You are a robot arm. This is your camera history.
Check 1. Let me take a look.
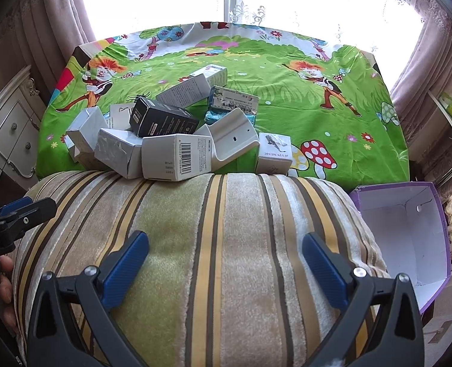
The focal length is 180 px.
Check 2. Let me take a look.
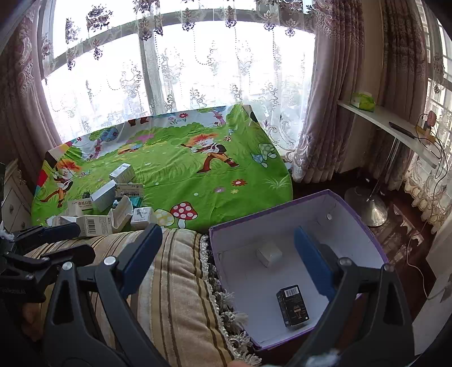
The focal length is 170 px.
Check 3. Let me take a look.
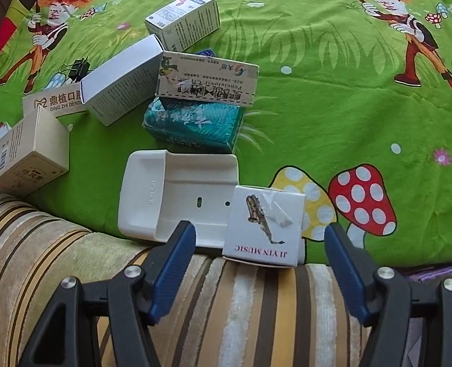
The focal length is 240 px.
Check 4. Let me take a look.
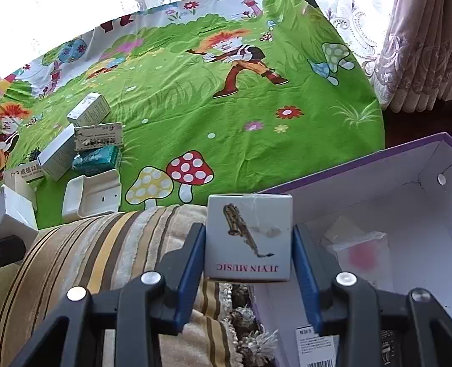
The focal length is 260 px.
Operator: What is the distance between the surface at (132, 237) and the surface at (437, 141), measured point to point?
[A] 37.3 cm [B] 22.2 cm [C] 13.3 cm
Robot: A
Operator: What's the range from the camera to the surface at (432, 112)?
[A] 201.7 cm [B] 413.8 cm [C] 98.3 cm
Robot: C
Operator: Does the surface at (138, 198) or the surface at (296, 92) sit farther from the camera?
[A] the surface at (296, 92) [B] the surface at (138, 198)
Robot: A
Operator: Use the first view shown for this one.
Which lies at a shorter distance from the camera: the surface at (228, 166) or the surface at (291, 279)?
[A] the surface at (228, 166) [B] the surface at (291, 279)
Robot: B
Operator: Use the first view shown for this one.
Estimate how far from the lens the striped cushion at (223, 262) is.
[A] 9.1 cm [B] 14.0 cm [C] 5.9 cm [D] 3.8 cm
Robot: A
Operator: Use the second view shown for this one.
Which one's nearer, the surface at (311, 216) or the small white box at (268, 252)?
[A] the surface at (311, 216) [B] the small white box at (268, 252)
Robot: B
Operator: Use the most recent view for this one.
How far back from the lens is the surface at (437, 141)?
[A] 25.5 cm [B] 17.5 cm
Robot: A
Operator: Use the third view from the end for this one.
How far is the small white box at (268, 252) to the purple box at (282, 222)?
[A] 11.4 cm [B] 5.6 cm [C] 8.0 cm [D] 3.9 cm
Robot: C
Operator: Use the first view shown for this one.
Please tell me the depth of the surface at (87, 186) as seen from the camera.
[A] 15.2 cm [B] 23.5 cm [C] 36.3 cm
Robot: A
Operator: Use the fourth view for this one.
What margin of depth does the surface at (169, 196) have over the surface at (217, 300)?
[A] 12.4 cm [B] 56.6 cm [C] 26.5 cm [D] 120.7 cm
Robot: A
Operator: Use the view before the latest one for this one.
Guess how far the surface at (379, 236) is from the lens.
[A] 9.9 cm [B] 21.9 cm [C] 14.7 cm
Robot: C
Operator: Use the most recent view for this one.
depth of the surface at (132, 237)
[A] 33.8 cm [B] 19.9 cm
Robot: B
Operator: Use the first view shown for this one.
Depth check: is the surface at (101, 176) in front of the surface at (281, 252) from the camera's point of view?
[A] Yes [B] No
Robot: B
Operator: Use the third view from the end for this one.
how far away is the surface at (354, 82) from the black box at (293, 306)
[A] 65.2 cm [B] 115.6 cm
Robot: B
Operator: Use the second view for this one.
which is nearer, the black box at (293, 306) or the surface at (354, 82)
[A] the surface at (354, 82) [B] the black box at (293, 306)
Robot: B
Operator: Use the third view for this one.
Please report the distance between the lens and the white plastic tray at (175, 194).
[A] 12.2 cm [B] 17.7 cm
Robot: B
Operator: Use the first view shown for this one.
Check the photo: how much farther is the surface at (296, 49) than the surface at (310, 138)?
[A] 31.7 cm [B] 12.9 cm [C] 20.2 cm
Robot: C
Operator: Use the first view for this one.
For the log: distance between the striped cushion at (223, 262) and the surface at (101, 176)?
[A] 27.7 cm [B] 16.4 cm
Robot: B
